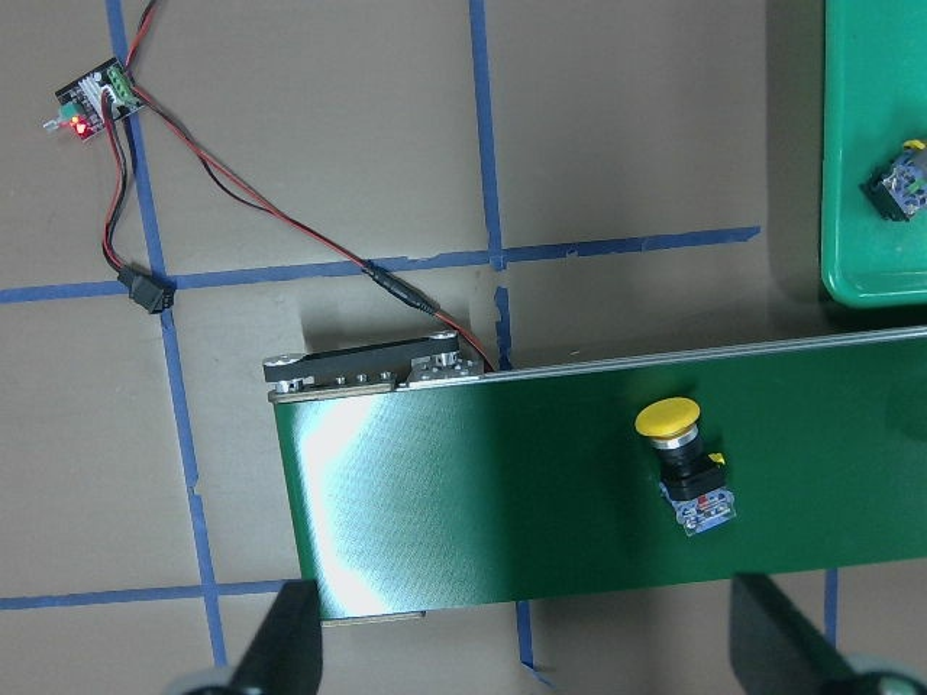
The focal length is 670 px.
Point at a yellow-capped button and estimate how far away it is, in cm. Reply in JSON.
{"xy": [664, 419], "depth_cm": 40.9}
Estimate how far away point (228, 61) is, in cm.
44.9
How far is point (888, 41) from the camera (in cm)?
44.5
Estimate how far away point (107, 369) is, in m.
0.488
